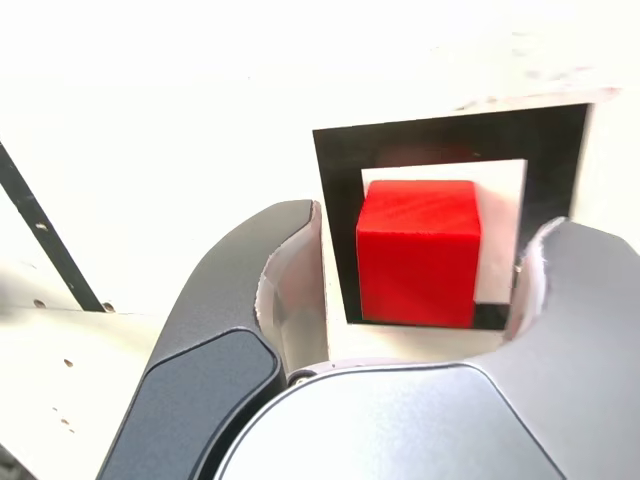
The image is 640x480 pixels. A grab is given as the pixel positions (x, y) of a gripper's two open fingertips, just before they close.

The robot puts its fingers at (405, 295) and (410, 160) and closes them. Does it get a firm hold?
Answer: Yes

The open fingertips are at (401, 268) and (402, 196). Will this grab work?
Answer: No

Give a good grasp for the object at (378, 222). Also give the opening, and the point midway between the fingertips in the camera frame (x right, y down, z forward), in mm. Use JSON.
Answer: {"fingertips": [[344, 232], [502, 237]], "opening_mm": 63, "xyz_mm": [42, -2, 159]}

